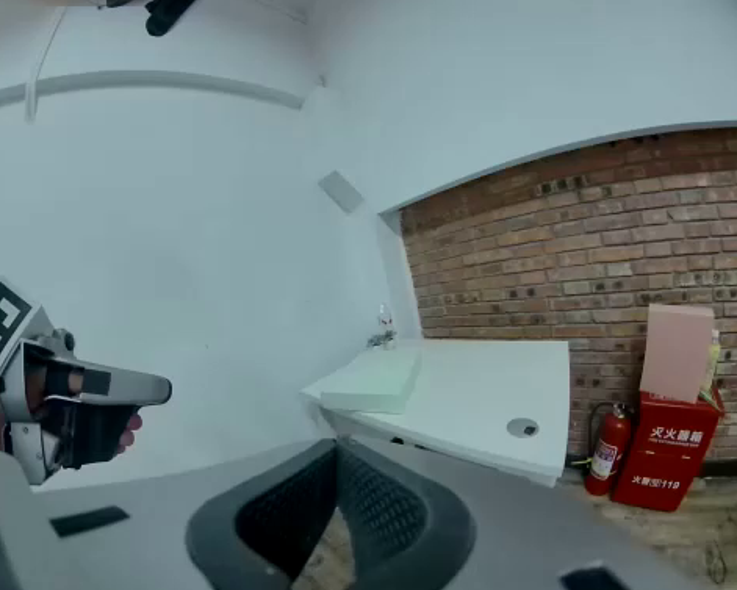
- i need the depth for point [132, 335]
A) 53.5 cm B) 24.8 cm C) 5.3 cm D) 11.5 cm
- A) 53.5 cm
- Give the 3D distance separating point [202, 124] and point [132, 335].
A) 94.4 cm B) 165.6 cm C) 53.8 cm D) 30.7 cm
- A) 94.4 cm
- Point [348, 348] — depth?
A) 57.8 cm B) 250.9 cm C) 120.4 cm D) 27.7 cm
- C) 120.4 cm
- What distance separates point [539, 412] from the camera?
A) 219.6 cm B) 46.0 cm C) 100.5 cm D) 479.9 cm
- B) 46.0 cm
- I wonder if point [526, 315] is further away from the camera than point [227, 340].
A) No B) Yes
- B) Yes
- Please tell me the depth of point [202, 124] as seen from the camera.
A) 80.0 cm B) 149.1 cm
- A) 80.0 cm
- Tell me how far into the scene point [158, 413] sits, measured from the camera.
A) 84.7 cm B) 54.1 cm
- B) 54.1 cm
- Estimate how far point [158, 413] lies from point [227, 340] in the physical scene.
A) 36.3 cm B) 23.9 cm C) 55.2 cm
- A) 36.3 cm
